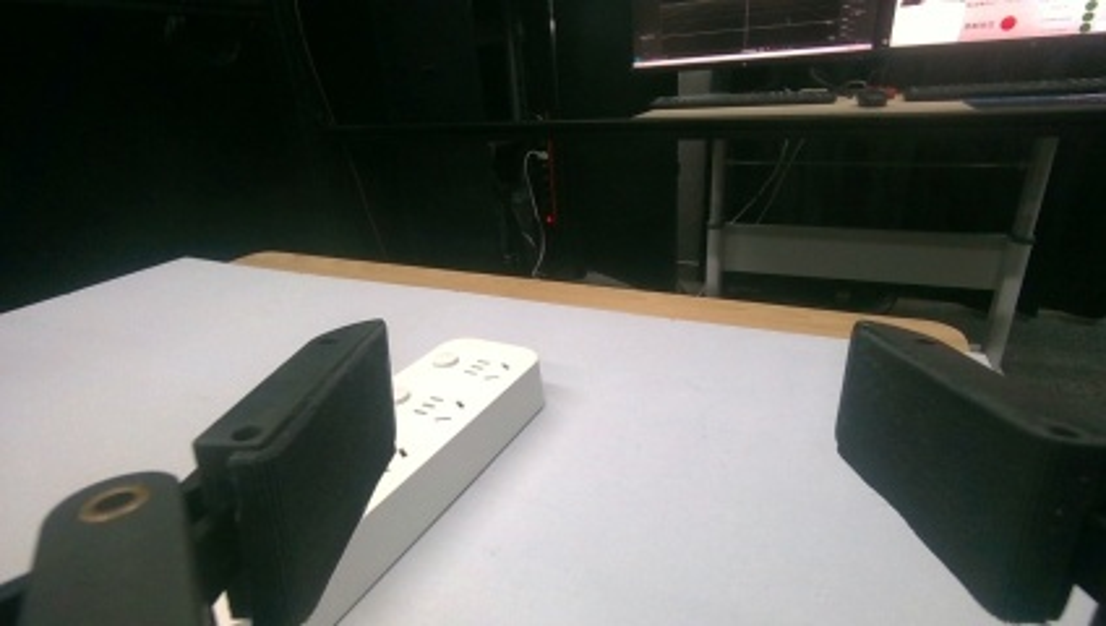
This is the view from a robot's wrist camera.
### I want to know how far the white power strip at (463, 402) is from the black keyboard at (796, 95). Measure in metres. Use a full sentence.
Measured in 3D, the distance from the white power strip at (463, 402) to the black keyboard at (796, 95) is 1.350 meters.

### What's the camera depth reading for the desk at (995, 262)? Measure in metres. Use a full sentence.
Measured from the camera, the desk at (995, 262) is 1.454 meters away.

